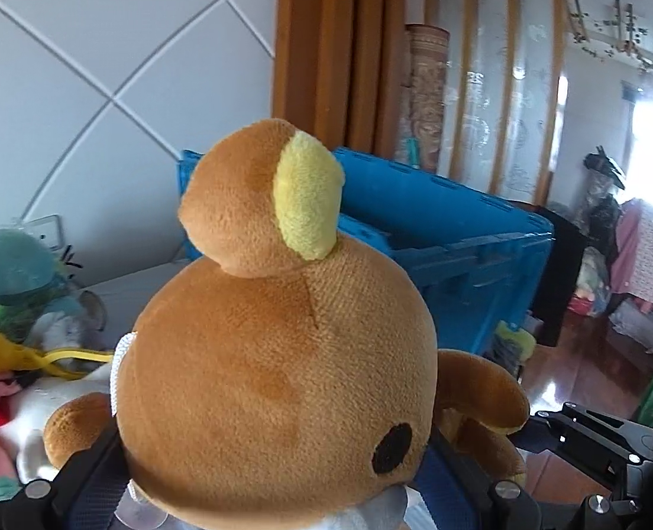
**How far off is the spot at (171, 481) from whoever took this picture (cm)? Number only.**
6.9

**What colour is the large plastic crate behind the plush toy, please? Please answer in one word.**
Blue

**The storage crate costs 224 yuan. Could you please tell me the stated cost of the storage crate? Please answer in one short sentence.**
The storage crate costs 224 yuan.

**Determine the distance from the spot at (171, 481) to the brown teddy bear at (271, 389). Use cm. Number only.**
3.5

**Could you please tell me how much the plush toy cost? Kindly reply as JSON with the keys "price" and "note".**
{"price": null, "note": "The price can't be determined from the photo."}

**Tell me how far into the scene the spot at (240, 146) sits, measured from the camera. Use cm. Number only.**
7.7

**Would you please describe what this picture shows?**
A soft plush toy is held between the jaws of a gripper in a cluttered indoor room, with a plastic crate and a tiled wall behind it.

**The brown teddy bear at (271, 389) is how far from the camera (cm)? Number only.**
7.3

